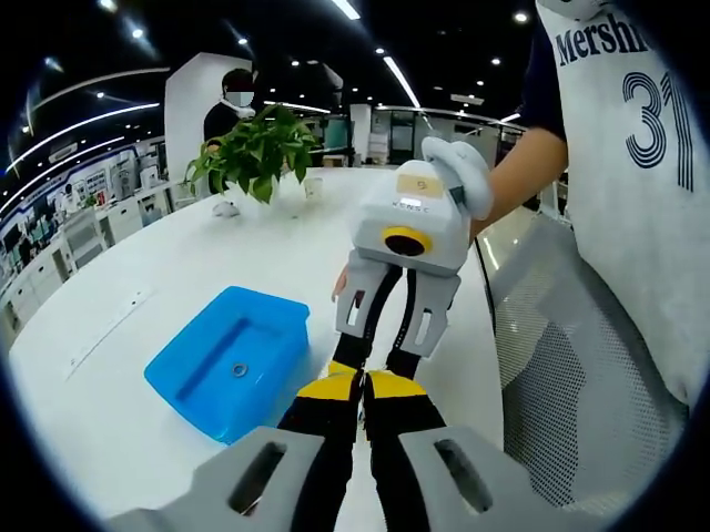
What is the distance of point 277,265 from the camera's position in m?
0.421

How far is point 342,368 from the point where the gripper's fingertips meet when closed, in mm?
43

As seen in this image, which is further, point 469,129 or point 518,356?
point 469,129

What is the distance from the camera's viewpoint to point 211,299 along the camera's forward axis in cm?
32.3

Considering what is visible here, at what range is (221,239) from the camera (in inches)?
20.61

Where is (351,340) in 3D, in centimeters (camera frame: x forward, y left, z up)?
(16.0, 0.6, -5.1)

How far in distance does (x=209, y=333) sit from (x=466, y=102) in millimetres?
6447

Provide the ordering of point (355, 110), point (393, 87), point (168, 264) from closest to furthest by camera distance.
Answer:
1. point (168, 264)
2. point (393, 87)
3. point (355, 110)

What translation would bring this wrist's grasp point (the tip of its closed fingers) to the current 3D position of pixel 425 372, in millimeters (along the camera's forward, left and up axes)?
(113, -68, -54)

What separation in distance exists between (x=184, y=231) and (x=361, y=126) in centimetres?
662.3

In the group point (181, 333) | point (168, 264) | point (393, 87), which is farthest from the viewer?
point (393, 87)

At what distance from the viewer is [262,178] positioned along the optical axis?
543 millimetres

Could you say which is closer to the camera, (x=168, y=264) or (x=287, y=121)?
(x=168, y=264)

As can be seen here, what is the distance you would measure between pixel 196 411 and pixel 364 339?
194 millimetres

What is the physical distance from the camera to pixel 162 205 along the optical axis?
241.8 centimetres

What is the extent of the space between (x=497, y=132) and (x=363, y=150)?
3.871 metres

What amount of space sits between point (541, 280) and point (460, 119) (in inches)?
257.51

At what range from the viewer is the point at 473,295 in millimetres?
347

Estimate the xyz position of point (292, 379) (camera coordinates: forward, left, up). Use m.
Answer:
(0.219, 0.070, -0.116)

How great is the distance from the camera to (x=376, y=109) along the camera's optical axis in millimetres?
5454

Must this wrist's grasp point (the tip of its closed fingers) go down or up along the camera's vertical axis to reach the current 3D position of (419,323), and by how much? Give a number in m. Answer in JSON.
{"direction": "up", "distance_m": 0.021}

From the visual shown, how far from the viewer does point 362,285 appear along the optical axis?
17.2 centimetres

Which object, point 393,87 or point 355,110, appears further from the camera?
point 355,110

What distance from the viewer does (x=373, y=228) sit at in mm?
126

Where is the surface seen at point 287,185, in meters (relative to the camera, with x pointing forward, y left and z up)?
(1.100, 0.363, 0.421)

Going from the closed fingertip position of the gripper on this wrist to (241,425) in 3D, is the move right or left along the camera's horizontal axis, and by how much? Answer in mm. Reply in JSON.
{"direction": "left", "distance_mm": 97}

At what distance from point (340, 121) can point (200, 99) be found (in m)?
2.468
